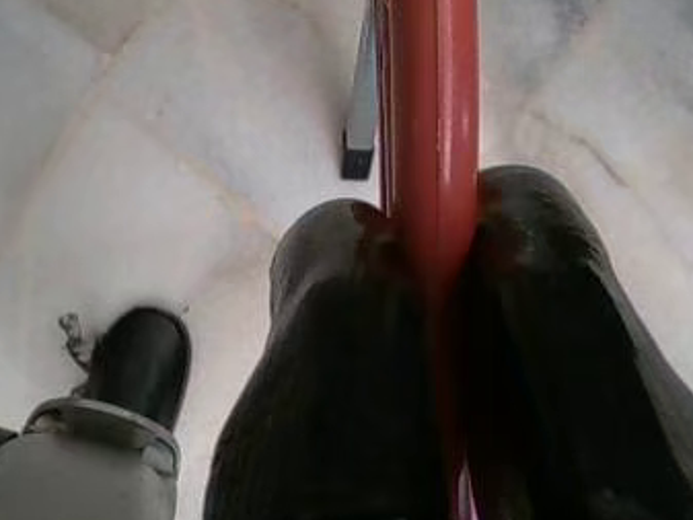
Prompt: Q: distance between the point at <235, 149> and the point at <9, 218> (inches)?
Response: 6.9 inches

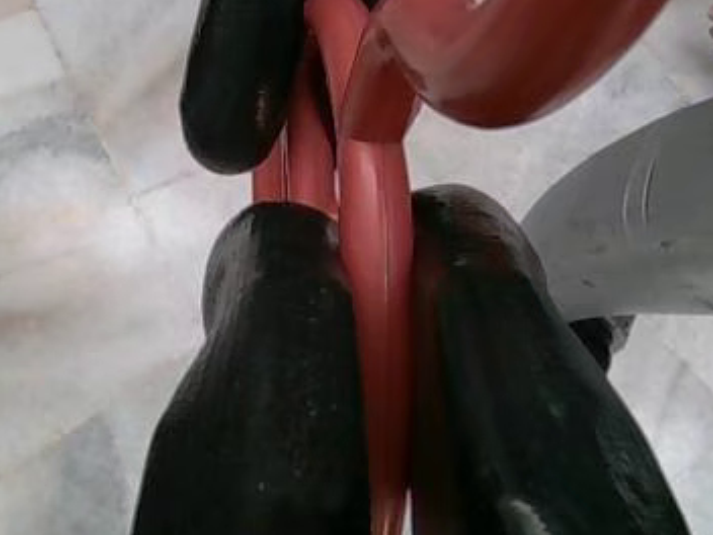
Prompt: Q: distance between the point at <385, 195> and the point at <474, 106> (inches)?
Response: 0.7 inches

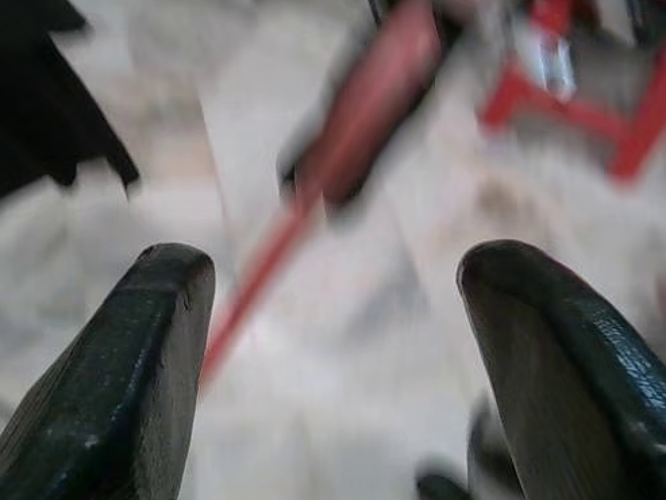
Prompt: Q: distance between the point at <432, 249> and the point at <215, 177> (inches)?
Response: 17.0 inches

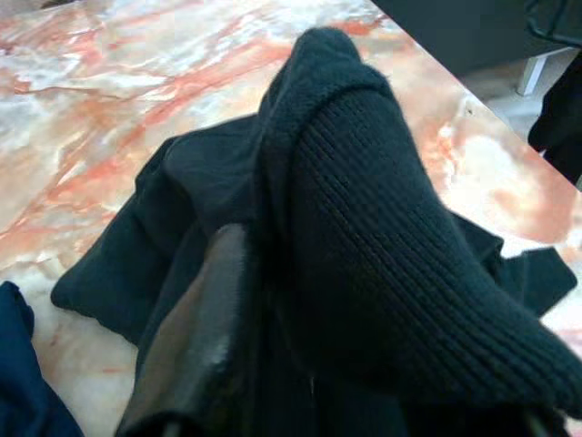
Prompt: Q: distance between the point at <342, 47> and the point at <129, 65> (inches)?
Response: 16.1 inches

